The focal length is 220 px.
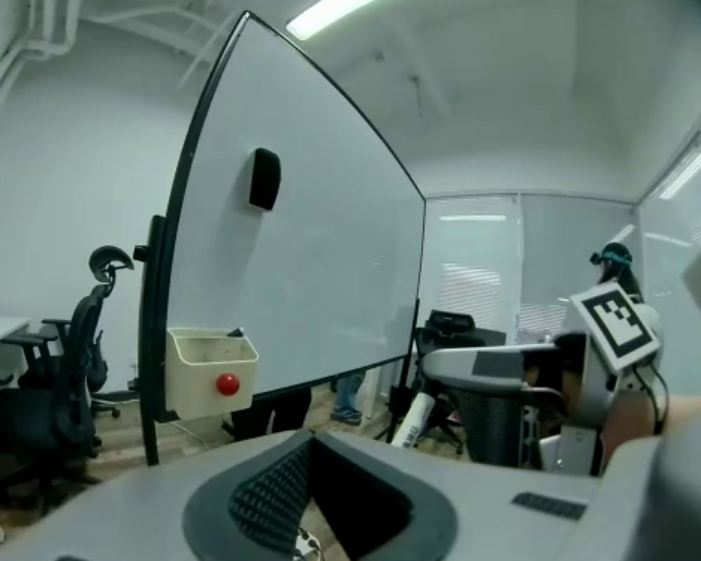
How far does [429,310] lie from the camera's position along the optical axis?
2421 mm

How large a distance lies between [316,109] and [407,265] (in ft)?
2.49

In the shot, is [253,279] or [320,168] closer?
[253,279]

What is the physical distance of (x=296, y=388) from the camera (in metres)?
0.50

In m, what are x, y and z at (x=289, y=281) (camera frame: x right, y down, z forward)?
(-0.132, 0.001, 0.480)

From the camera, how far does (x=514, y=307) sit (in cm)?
199.3

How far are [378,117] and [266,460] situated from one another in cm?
368.9

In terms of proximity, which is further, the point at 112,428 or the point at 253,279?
the point at 112,428

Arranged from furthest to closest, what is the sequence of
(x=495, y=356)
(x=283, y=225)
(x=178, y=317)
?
(x=283, y=225) → (x=178, y=317) → (x=495, y=356)

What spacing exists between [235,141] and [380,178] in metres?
0.59

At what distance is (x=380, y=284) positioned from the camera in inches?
33.86

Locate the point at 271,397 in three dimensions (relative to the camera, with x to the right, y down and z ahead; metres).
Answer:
(-0.173, 0.260, 0.439)

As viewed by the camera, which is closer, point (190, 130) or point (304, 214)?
point (190, 130)

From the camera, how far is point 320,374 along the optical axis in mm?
584

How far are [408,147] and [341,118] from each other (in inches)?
108.04

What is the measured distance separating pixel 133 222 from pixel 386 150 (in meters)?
1.88

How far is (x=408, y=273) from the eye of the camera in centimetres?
112.9

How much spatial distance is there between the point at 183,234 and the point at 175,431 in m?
1.68

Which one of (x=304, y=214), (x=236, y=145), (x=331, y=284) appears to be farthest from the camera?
(x=331, y=284)

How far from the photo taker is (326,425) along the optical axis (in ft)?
5.51

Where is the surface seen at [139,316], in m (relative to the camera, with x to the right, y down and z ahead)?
(-0.300, 0.041, 0.237)

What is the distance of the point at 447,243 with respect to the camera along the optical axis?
2477 millimetres

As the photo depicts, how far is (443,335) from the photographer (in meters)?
1.57
